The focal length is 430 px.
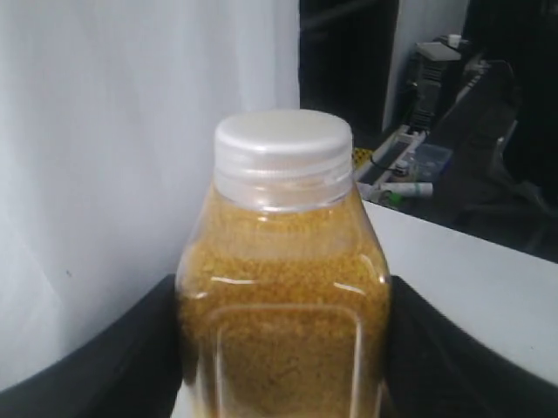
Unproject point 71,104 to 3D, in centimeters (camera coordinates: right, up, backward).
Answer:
(-27.3, 11.2, -57.3)

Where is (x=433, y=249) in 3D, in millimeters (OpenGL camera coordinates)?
(284, -109, -787)

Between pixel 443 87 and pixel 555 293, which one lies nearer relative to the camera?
pixel 555 293

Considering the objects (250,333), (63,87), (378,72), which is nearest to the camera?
(250,333)

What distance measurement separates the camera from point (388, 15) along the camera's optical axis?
7.159 feet

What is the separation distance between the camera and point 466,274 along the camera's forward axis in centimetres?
73.2

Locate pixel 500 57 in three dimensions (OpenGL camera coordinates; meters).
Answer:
(1.620, 0.959, -3.152)

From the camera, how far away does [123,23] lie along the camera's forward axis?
0.588 metres

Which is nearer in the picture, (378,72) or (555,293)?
(555,293)

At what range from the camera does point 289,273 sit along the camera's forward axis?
8.8 cm

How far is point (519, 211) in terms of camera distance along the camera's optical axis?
5.943 feet

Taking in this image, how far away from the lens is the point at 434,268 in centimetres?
74.8

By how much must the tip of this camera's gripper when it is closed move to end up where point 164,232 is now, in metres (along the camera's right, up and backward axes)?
(-0.217, -0.050, -0.695)

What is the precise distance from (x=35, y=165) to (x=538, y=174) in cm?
159.0

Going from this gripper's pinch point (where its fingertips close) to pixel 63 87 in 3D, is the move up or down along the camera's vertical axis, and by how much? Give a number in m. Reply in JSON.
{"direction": "up", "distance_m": 0.162}

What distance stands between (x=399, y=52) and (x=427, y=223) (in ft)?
5.628

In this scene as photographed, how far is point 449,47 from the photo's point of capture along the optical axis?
2358 mm

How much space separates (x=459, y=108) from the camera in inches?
107.91

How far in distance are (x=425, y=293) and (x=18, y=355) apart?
627 mm

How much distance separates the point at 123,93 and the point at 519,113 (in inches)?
59.12

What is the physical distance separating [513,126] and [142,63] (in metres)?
1.508

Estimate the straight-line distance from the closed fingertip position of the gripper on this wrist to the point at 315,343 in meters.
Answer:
0.035

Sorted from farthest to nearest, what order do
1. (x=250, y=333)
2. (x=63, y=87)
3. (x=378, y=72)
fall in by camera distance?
(x=378, y=72)
(x=63, y=87)
(x=250, y=333)

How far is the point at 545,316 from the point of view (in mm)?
656

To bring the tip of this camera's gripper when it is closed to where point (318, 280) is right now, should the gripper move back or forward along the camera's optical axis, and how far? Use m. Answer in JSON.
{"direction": "back", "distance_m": 0.032}

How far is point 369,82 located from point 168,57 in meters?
1.925

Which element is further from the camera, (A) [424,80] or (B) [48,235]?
(A) [424,80]
